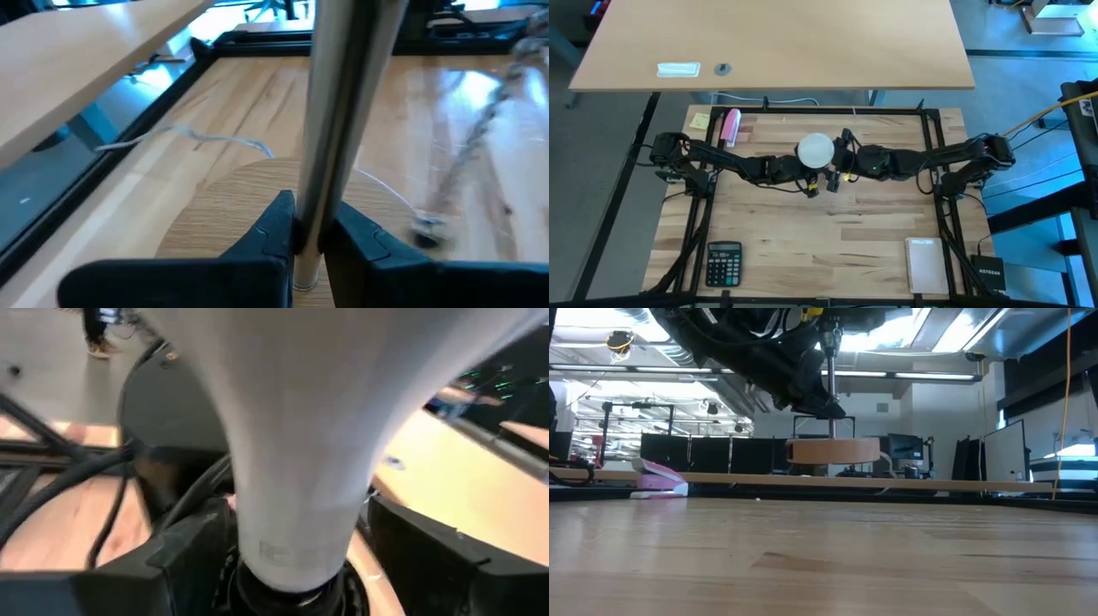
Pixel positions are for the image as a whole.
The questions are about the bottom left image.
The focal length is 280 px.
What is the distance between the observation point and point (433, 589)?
0.07m

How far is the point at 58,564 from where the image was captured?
1.177 ft

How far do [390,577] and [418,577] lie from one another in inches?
0.63

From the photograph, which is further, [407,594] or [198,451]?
[198,451]

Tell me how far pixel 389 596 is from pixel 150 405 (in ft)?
1.57

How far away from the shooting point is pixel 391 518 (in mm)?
88

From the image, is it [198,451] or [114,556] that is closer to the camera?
[198,451]

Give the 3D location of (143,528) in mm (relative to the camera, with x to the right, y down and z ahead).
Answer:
(-209, 108, 443)

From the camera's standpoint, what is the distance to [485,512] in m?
0.66

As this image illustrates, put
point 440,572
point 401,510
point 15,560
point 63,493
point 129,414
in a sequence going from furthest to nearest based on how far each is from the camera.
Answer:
point 63,493
point 15,560
point 129,414
point 401,510
point 440,572

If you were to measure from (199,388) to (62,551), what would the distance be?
14.62 inches

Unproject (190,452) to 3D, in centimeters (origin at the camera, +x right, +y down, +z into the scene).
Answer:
(-4.0, -0.4, 13.4)

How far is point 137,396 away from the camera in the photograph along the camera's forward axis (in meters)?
0.14

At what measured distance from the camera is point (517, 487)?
2.786 ft

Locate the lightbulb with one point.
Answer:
(292, 437)

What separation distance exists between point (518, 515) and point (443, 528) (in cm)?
84.6

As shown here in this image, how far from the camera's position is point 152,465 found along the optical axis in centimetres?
14.1

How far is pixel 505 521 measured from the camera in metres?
0.64
